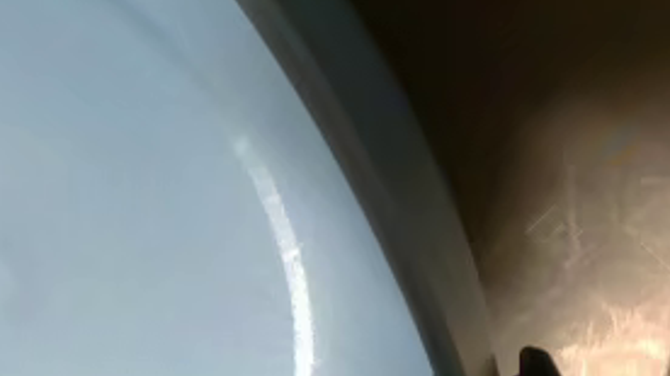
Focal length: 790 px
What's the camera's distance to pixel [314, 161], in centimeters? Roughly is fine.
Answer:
12 centimeters
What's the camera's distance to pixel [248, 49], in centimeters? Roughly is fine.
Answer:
12 centimeters
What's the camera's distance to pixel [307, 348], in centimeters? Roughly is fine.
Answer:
13 centimeters
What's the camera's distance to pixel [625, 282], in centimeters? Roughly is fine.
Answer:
13 centimeters
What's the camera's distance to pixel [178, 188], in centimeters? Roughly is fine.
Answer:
13 centimeters
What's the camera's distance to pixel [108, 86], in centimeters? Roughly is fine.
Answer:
13 centimeters
